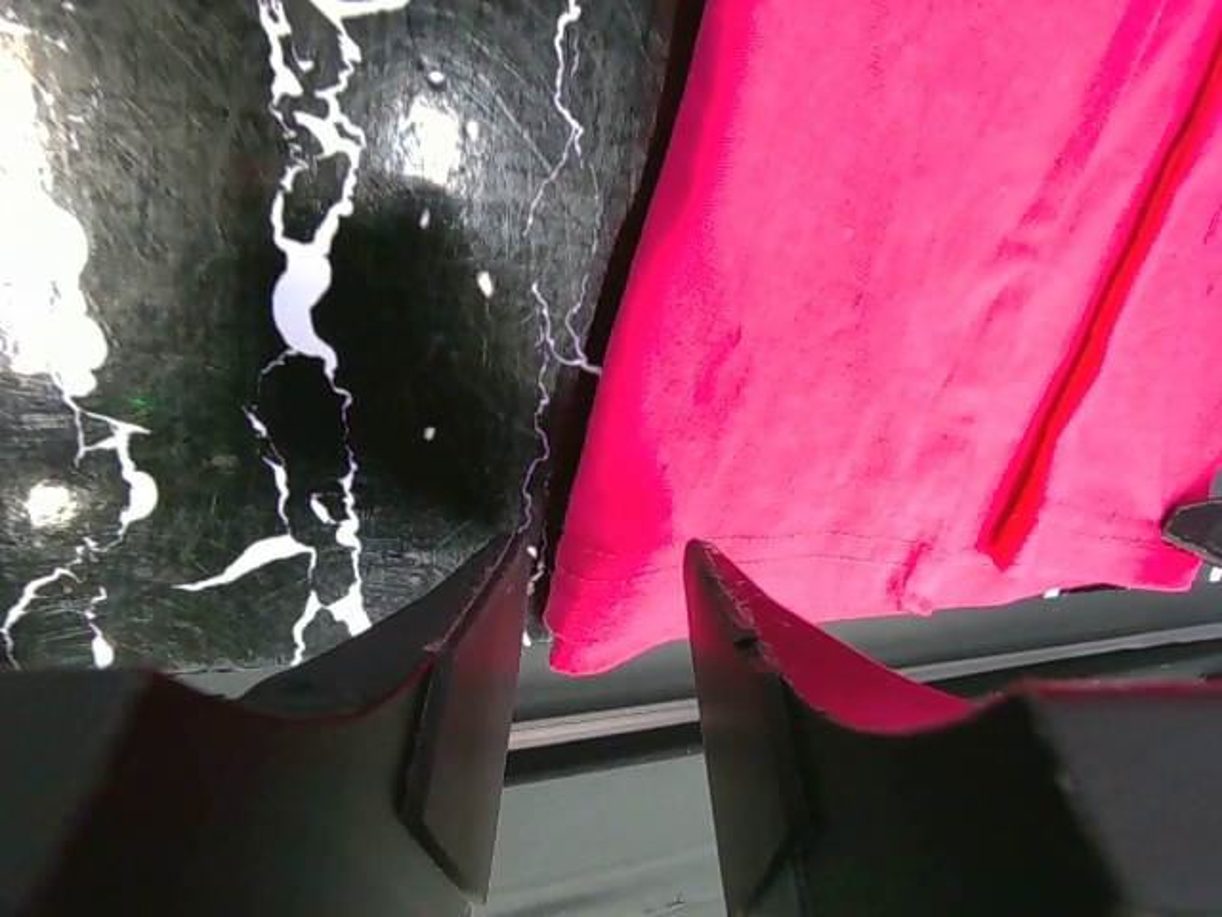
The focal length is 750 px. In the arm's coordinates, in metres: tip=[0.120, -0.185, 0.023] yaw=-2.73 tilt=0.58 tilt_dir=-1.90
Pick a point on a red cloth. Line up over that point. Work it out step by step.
Red cloth: at (913, 358)
Spot straight below the gripper: (594, 549)
Error right in the image ≈ 0.080 m
Error up in the image ≈ 0.032 m
Image right, in the arm's axes = (cos(yaw), sin(yaw)) = (cos(-2.73), sin(-2.73)) = (-0.916, -0.400)
Image up, in the arm's axes = (-sin(yaw), cos(yaw)) = (0.400, -0.916)
Move = error right × image right + error up × image up = 0.080 × (-0.916, -0.400) + 0.032 × (0.400, -0.916) = (-0.060, -0.061) m
Target = tip + move = (0.120, -0.185) + (-0.060, -0.061) = (0.060, -0.246) m
Length of the move = √((-0.060)² + (-0.061)²) = 0.086 m
Lined up before moving (within 0.02 m)? 0.086 ≥ 0.02, so no
